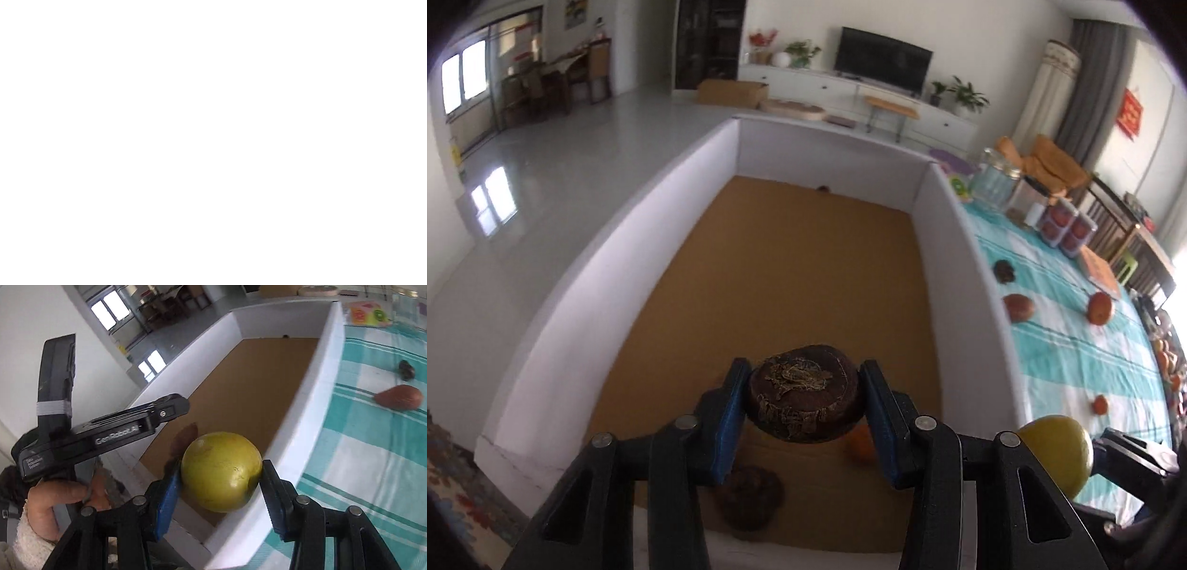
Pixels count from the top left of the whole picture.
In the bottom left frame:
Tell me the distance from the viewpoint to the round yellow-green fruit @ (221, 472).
9.3 cm
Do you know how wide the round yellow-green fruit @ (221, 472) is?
4.7 cm
